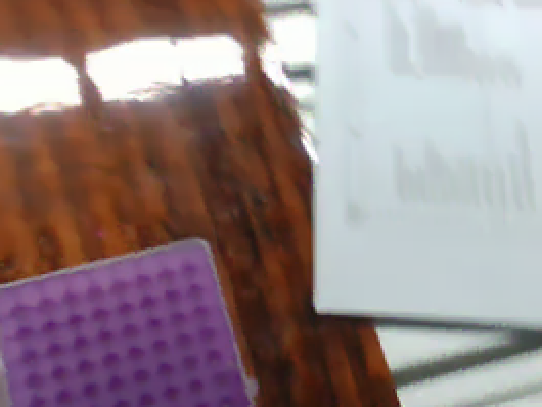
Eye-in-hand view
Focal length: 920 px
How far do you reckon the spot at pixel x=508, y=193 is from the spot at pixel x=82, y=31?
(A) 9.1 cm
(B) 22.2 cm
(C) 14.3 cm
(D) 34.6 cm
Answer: B
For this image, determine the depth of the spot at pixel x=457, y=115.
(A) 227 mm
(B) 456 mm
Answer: B
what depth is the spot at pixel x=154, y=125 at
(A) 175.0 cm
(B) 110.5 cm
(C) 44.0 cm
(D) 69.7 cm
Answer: C
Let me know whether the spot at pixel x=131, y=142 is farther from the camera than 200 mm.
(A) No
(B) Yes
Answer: B
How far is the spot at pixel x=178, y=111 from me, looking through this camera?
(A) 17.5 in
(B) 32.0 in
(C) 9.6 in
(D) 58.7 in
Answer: A
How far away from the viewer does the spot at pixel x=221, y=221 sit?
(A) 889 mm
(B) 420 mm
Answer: B
